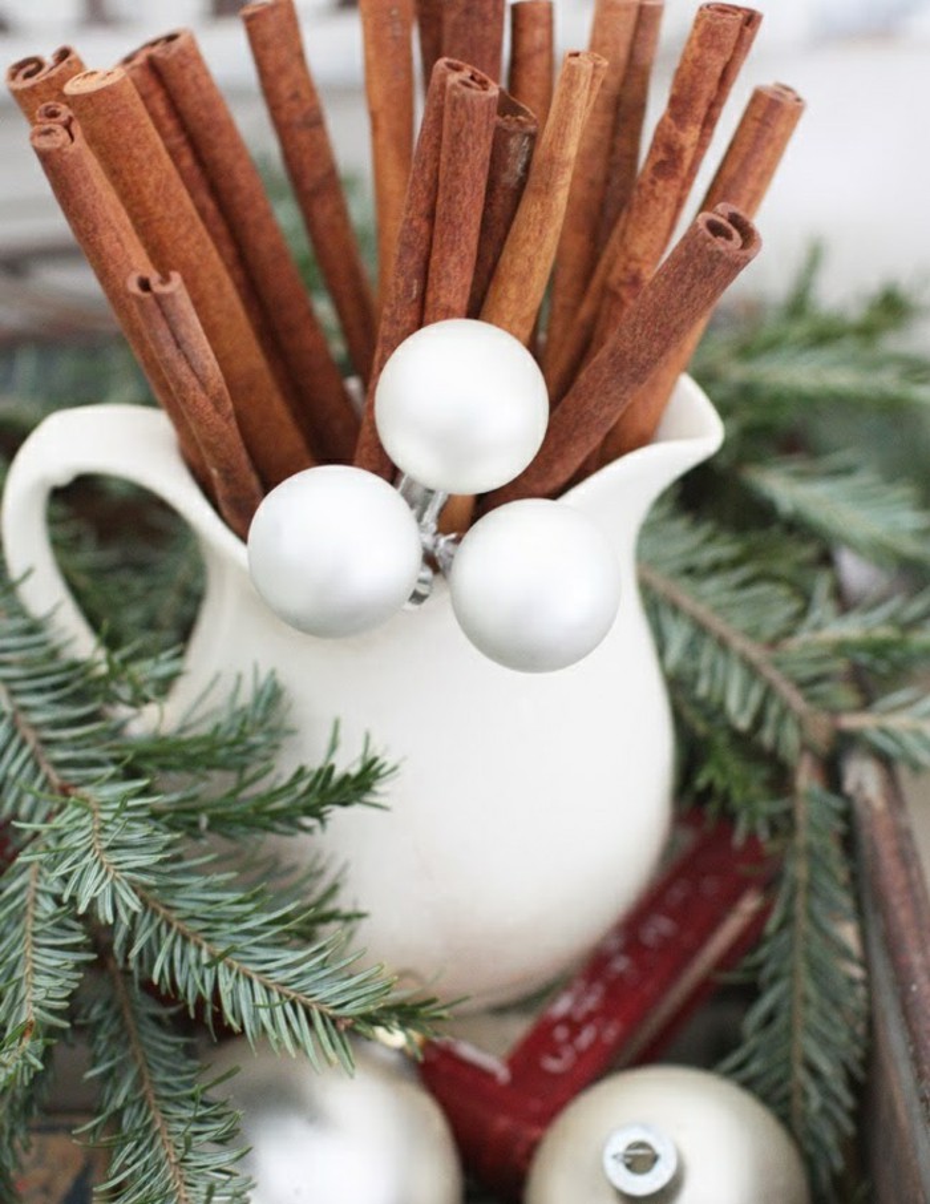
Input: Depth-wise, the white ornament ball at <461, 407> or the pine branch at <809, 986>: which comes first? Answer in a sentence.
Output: The white ornament ball is the nearer one.
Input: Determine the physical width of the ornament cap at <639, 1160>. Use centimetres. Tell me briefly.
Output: Close to 1.5 centimeters.
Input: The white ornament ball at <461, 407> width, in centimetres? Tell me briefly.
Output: 3.0 centimeters or so.
